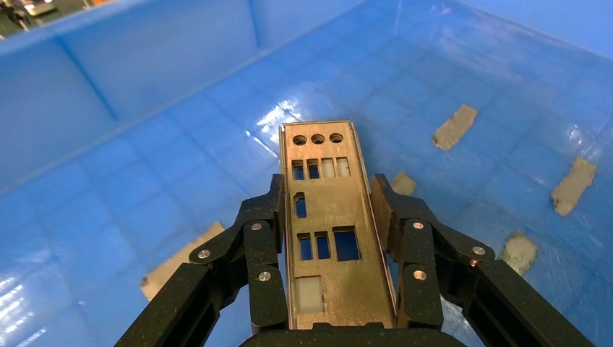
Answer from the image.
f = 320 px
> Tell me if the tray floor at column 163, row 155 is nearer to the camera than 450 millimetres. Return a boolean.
true
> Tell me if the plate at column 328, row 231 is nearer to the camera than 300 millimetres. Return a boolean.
true
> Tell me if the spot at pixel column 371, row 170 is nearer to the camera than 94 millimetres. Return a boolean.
false
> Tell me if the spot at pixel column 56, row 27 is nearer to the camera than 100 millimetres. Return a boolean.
false
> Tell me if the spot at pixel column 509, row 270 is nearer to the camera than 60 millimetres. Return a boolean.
false
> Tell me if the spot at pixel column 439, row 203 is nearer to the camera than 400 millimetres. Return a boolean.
true
